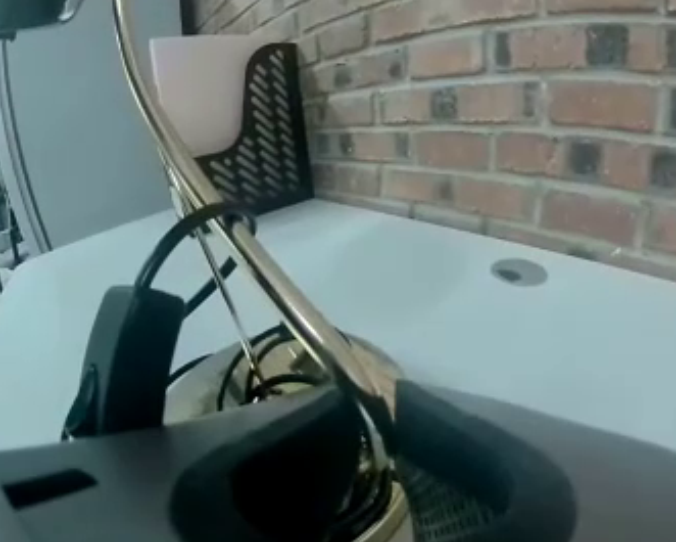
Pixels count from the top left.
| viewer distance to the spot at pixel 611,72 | 7in |
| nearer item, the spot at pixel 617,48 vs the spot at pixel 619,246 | the spot at pixel 617,48 |
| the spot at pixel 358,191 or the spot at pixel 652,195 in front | the spot at pixel 652,195 |
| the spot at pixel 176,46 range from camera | 16in |
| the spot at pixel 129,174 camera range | 30in |
